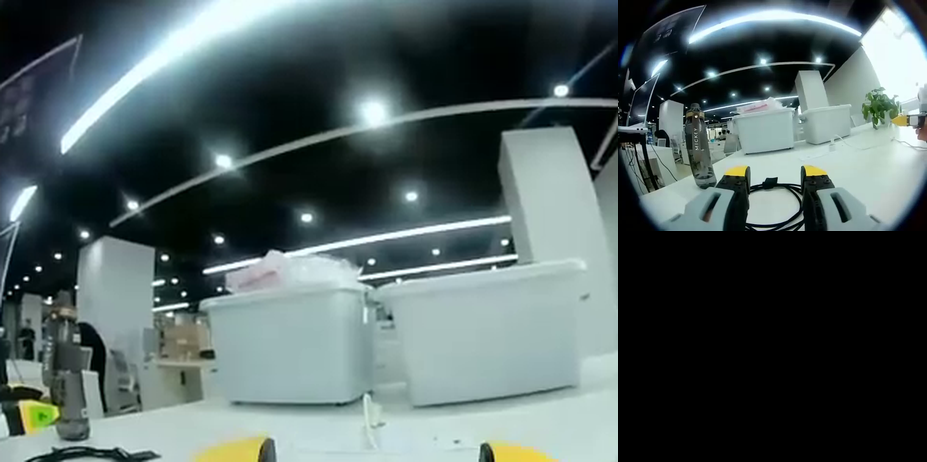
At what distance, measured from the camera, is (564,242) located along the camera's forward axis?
83.08 inches

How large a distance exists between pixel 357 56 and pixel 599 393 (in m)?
2.644

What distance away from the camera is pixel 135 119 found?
9.557 feet

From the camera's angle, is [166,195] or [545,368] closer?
[545,368]

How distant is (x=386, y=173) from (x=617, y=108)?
9.176 feet

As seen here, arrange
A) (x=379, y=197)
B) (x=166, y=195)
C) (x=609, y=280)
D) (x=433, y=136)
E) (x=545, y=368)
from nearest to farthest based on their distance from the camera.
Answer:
(x=545, y=368)
(x=609, y=280)
(x=433, y=136)
(x=166, y=195)
(x=379, y=197)

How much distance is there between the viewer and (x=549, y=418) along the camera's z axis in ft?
0.972

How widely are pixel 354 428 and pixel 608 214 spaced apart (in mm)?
4381

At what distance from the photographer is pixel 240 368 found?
0.769 metres

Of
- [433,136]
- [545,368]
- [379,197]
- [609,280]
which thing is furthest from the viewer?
[379,197]

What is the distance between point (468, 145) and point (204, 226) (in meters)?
3.954

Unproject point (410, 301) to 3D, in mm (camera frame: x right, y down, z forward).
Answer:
(184, 128, 570)

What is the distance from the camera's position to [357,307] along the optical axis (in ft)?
2.425

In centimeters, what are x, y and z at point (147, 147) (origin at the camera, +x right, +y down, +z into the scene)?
(-183.4, -97.6, 332.9)

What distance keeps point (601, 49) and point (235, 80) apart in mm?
3051

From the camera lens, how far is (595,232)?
2.000 meters

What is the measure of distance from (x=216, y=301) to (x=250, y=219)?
4.204 m

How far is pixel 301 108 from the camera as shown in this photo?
2.974 m

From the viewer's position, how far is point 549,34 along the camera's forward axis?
5.596 feet

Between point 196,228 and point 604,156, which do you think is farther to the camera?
point 196,228

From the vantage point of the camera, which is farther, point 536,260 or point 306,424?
point 536,260

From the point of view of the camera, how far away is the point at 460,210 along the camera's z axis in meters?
4.571

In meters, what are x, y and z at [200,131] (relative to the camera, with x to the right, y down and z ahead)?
(-1.150, -1.042, 3.221)
